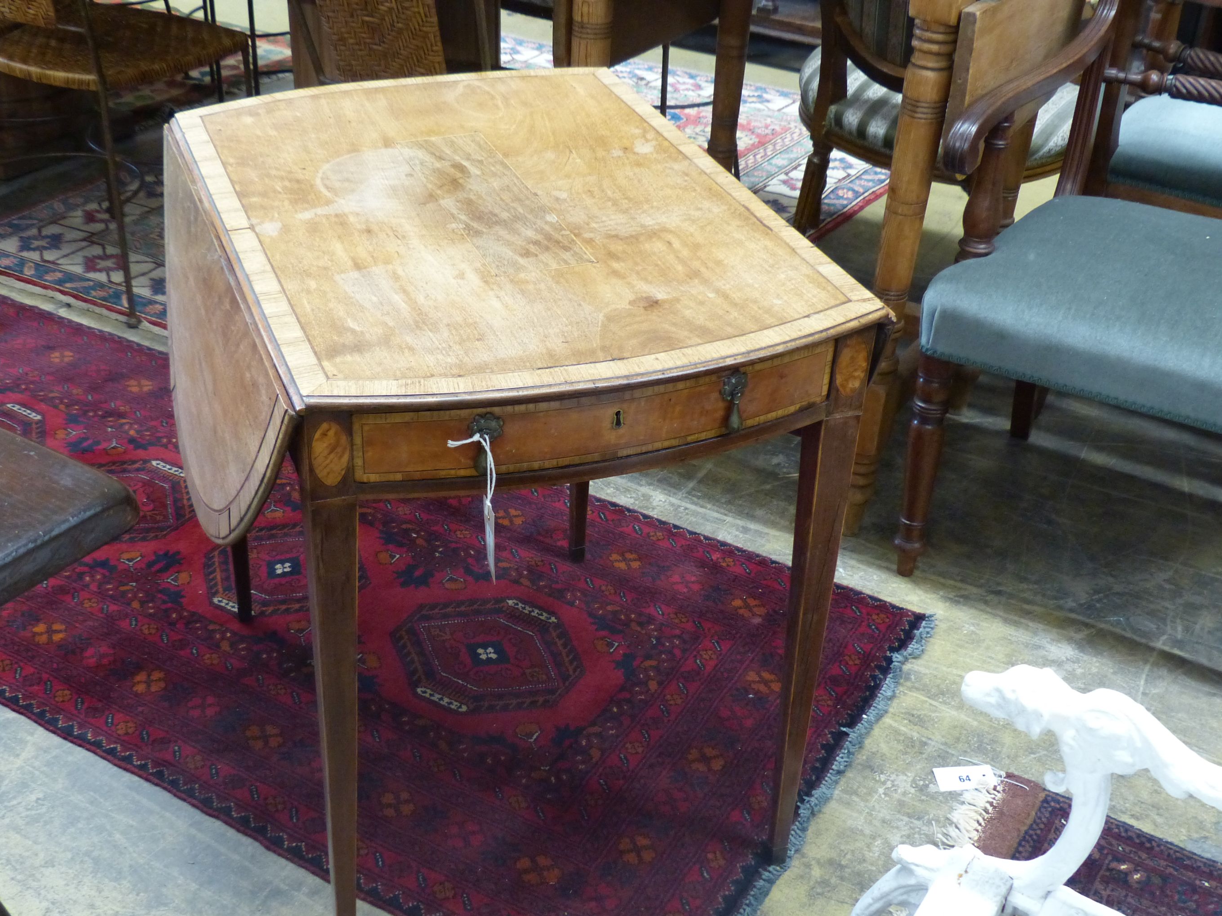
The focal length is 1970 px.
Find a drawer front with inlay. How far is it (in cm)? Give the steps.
Pixel: (589, 423)
Endpoints: (354, 460), (824, 383)
Apparent size = √((824 - 354)² + (460 - 383)²) = 476 px
Real size ≈ 47.8 cm
Distance = focal length × real size / apparent size = 1970 × 47.8 / 476 = 197.8 cm
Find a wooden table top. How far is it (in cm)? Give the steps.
Pixel: (497, 242)
Endpoints: (172, 177), (881, 307)
Apparent size = √((881 - 172)² + (307 - 177)²) = 721 px
Real size ≈ 79.2 cm
Distance = focal length × real size / apparent size = 1970 × 79.2 / 721 = 216.4 cm
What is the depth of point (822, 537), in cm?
219.7
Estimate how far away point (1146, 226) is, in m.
2.886
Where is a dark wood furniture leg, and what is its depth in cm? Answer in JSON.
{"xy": [336, 684], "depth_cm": 208.0}
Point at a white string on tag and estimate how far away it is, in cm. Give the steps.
Pixel: (488, 495)
Endpoints: (477, 433), (497, 583)
Apparent size = √((497 - 477)² + (583 - 433)²) = 151 px
Real size ≈ 14.9 cm
Distance = focal length × real size / apparent size = 1970 × 14.9 / 151 = 194.4 cm
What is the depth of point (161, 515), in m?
3.141
